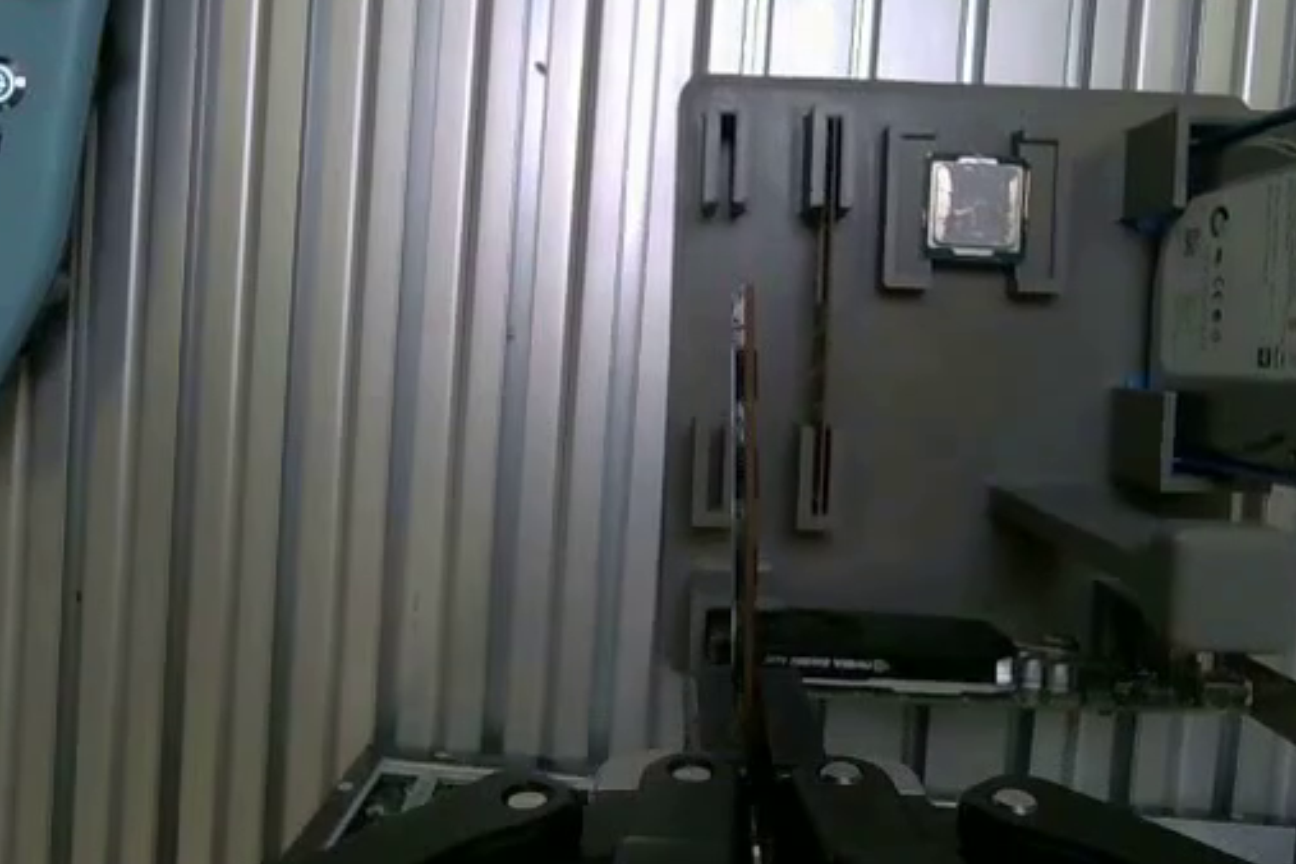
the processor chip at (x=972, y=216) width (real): 3.3 centimetres
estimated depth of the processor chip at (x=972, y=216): 34.7 centimetres
